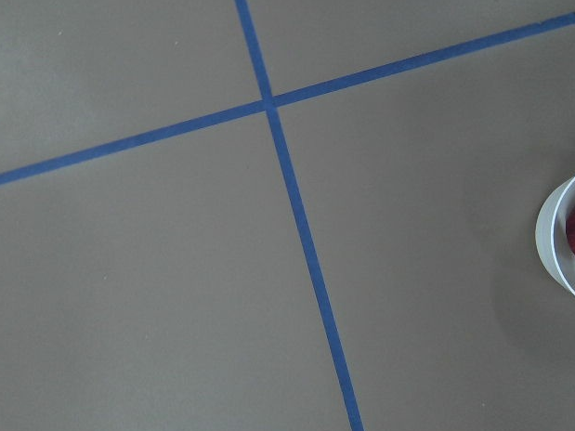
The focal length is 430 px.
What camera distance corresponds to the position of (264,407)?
368mm

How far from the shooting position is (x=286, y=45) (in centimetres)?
36.8

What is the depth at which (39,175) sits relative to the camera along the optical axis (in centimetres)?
37.8

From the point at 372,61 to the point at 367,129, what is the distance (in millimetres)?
57

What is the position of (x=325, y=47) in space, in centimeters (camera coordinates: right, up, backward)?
(3.2, 14.3, -36.7)

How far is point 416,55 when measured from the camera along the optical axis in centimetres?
36.3

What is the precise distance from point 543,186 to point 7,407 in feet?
1.640

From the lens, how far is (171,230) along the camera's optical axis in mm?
372

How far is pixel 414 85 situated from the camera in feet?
1.192

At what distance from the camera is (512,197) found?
35.9cm

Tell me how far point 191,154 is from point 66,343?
0.198 metres

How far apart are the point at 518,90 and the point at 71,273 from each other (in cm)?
41.2

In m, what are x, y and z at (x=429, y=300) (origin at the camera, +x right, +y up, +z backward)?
(0.119, -0.071, -0.362)

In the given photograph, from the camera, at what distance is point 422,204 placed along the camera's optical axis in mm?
362

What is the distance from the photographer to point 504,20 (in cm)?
35.9

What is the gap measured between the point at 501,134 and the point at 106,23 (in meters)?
0.351

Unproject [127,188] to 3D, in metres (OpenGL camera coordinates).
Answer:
(-0.139, 0.024, -0.374)

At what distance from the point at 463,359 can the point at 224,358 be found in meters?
0.201
